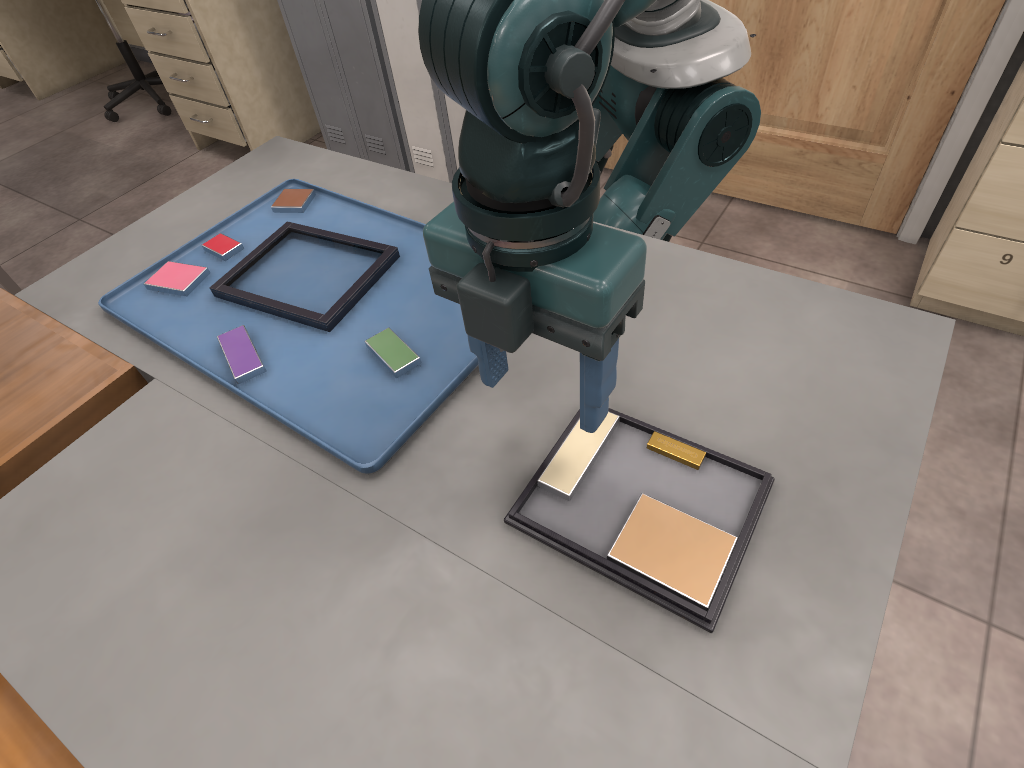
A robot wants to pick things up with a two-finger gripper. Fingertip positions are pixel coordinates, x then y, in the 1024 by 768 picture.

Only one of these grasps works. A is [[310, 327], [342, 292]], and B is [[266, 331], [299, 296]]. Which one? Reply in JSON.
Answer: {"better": "B", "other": "off_balance"}

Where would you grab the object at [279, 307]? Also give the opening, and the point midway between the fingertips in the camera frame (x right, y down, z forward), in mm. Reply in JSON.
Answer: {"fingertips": [[257, 327], [287, 294]], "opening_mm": 48, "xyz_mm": [-226, -70, 564]}

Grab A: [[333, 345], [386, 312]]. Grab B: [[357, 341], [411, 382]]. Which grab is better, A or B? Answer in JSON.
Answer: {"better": "B", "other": "misses"}

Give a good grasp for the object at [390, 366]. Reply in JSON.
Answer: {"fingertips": [[369, 368], [416, 340]]}

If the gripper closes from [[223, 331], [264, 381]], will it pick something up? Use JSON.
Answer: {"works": true}

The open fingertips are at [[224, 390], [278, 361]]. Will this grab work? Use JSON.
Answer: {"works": false, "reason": "blocked"}

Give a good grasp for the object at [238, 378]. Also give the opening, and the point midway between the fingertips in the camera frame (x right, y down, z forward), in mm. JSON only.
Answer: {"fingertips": [[215, 367], [269, 343]], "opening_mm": 48, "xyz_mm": [-238, -26, 528]}

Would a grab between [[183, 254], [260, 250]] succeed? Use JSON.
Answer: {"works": false, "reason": "blocked"}

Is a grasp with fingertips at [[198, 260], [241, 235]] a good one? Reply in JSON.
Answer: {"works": true}

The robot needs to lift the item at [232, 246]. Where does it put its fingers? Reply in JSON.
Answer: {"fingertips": [[205, 261], [241, 237]]}

